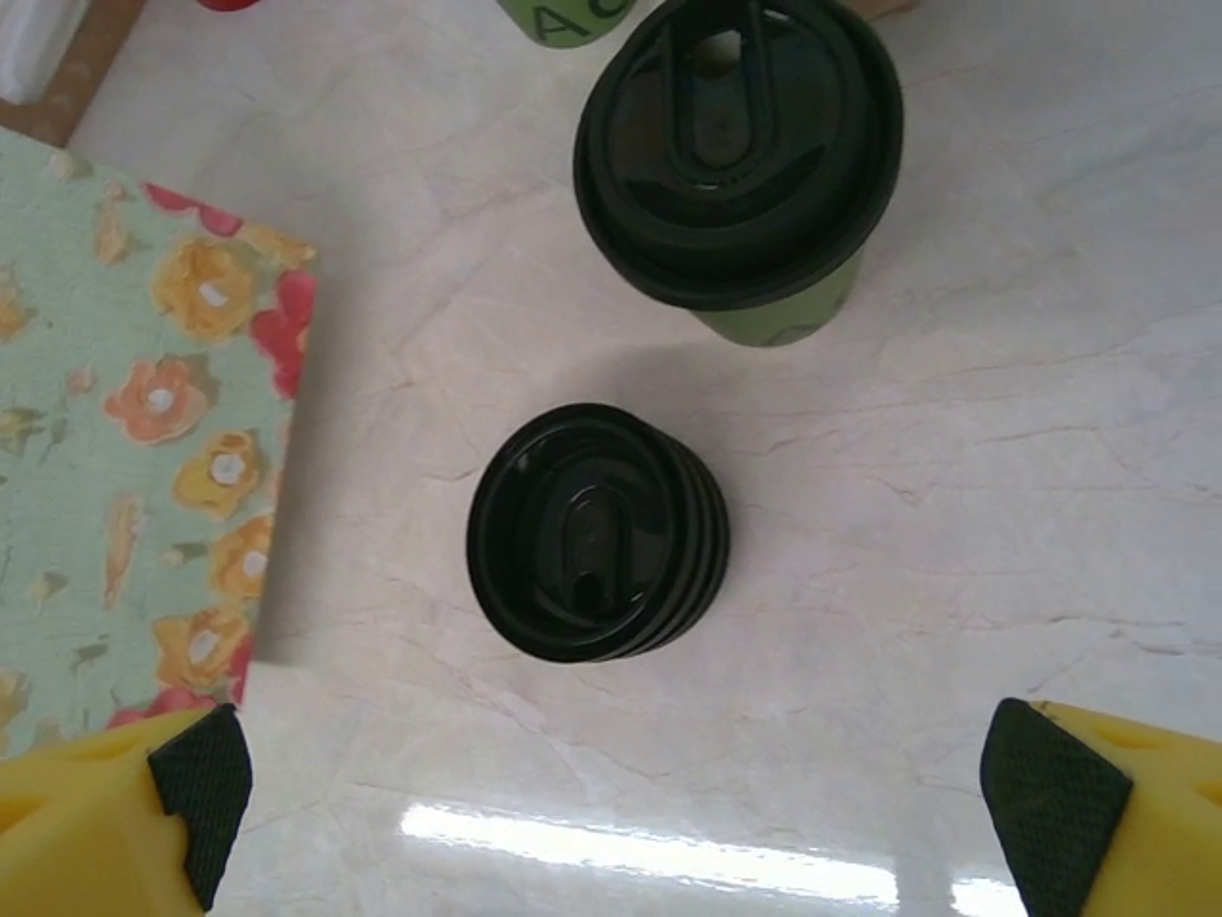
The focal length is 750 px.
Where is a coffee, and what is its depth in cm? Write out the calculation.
Pixel: (741, 144)
Edges: (595, 85), (882, 215)
Size in pixels = sqrt((882 - 595)^2 + (215 - 85)^2) = 315 px
Physical size: about 8.4 cm
Distance from the camera = focal length * physical size / size in pixels = 750 * 8.4 / 315 = 20.0 cm
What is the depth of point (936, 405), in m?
0.279
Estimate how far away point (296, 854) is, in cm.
34.9
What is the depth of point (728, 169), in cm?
19.0
